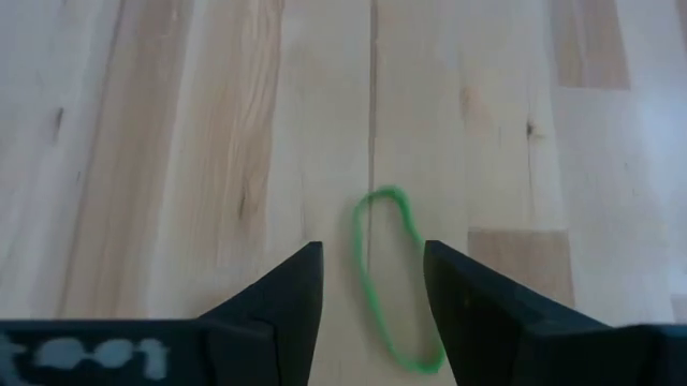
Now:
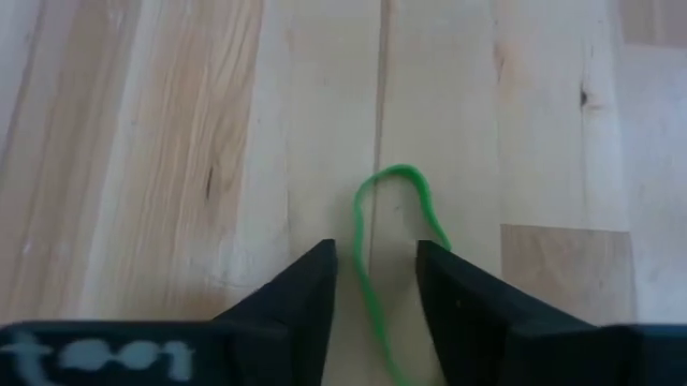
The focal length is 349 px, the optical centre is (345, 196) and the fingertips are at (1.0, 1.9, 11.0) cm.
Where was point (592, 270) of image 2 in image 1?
[537, 263]
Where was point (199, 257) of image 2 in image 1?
[236, 264]
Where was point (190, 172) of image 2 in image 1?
[227, 192]
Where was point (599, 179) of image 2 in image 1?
[543, 192]
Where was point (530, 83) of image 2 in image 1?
[488, 119]
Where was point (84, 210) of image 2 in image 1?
[147, 227]
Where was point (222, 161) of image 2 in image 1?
[251, 185]
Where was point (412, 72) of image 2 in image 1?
[396, 113]
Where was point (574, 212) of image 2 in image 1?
[523, 218]
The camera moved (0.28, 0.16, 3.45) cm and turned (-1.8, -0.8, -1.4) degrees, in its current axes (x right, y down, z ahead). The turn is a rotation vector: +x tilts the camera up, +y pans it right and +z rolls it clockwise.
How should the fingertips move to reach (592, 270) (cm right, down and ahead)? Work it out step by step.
Match in image 1: (537, 263)
Lens distortion: small
With the camera's turn undone = (537, 263) rotated by (1.8, 0.8, 1.4) degrees = (541, 257)
Shift in x = 541 - 592 = -51 px
Pixels from centre = 541 - 345 = 196 px
Depth = (focal length * move right - pixels from centre * move ahead) / shift = (349 * 0.28 - 196 * 3.45) / (-51) = (97.72 - 676.2) / (-51) = -578.48 / (-51) = 11.3 cm
Right of the camera = (x - centre x) * depth / focal length = (592 - 345) * 11.3 / 349 = 8.0 cm
Down from the camera = (y - centre y) * depth / focal length = (270 - 196) * 11.3 / 349 = 2.4 cm
From the fingertips = (right, down, depth) - fingertips = (8.0, 2.4, 11.3) - (1.0, 1.9, 11.0) = (7.0, 0.5, 0.3) cm
Would the fingertips close on that exact spot? no
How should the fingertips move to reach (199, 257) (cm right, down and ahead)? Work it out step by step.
Match in image 1: (236, 264)
Lens distortion: small
With the camera's turn undone = (236, 264) rotated by (1.8, 0.8, 1.4) degrees = (240, 250)
Shift in x = 240 - 199 = 41 px
Pixels from centre = 240 - 345 = -105 px
Depth = (focal length * move right - pixels from centre * move ahead) / shift = (349 * 0.28 - (-105) * 3.45) / 41 = (97.72 - (-362.25)) / 41 = 459.97 / 41 = 11.2 cm
Right of the camera = (x - centre x) * depth / focal length = (199 - 345) * 11.2 / 349 = -4.7 cm
Down from the camera = (y - centre y) * depth / focal length = (257 - 196) * 11.2 / 349 = 2.0 cm
From the fingertips = (right, down, depth) - fingertips = (-4.7, 2.0, 11.2) - (1.0, 1.9, 11.0) = (-5.7, 0.1, 0.2) cm
Would the fingertips close on that exact spot? no
